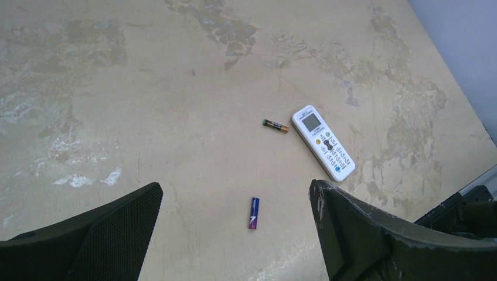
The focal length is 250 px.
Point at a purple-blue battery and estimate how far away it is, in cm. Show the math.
Position in the image: (254, 211)
Endpoints: (252, 229), (256, 197)
Span in pixels = sqrt((256 - 252)^2 + (229 - 197)^2) = 32 px
Physical span ≈ 4.4 cm
Depth = focal length * physical span / span in pixels = 250 * 4.4 / 32 = 34.4 cm
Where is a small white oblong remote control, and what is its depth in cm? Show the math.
Position in the image: (309, 124)
Endpoints: (300, 110), (346, 175)
Span in pixels = sqrt((346 - 300)^2 + (175 - 110)^2) = 80 px
Physical span ≈ 12.9 cm
Depth = focal length * physical span / span in pixels = 250 * 12.9 / 80 = 40.3 cm
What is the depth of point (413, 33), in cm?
63.0
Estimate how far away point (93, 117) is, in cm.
32.8
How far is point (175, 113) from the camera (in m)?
0.365
